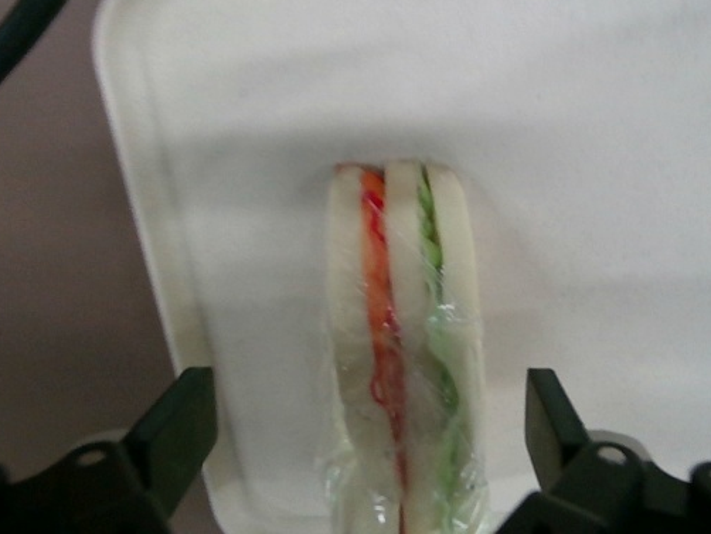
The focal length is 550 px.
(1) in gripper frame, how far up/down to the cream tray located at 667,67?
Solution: 9.3 centimeters up.
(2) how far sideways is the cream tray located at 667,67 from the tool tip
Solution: 10.0 centimeters right.
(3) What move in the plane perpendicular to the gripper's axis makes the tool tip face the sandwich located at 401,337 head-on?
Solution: 0.8 centimeters right, 1.1 centimeters up.
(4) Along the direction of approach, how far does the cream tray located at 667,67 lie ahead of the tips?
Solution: About 4.3 centimeters.
